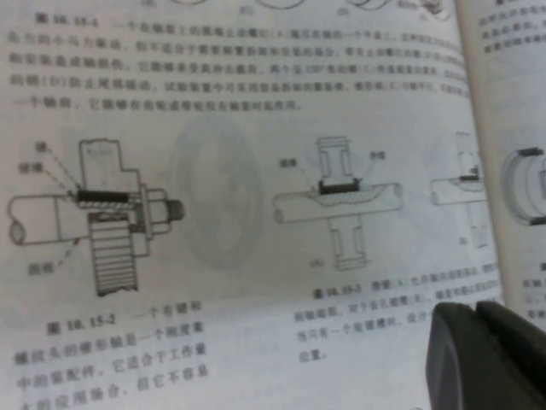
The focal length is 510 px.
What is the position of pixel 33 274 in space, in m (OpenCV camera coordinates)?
(-0.051, 0.013, 0.112)

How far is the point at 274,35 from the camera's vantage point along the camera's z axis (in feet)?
0.50

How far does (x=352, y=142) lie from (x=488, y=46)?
0.253 ft

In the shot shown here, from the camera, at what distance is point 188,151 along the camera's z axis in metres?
0.13

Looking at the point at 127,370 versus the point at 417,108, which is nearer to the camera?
the point at 127,370

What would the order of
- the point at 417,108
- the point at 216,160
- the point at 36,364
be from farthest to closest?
1. the point at 417,108
2. the point at 216,160
3. the point at 36,364

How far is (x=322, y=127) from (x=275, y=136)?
16 millimetres

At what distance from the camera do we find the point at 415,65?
170mm

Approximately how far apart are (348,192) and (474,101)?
2.88 inches

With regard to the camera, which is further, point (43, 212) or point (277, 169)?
point (277, 169)

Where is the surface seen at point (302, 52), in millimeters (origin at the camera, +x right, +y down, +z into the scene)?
(10, -48, 154)

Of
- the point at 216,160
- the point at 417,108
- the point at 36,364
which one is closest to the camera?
the point at 36,364

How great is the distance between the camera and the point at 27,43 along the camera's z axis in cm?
12.2

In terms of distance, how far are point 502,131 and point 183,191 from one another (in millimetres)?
119

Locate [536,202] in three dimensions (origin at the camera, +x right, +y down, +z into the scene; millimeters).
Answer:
(91, -3, 177)

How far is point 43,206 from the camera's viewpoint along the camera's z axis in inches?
4.56

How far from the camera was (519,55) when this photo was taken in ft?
0.61

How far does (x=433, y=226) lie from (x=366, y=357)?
0.05 meters

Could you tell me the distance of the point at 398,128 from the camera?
0.528 feet

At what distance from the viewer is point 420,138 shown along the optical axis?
163mm

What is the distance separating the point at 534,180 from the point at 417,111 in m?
0.05

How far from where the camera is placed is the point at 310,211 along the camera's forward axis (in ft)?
0.47
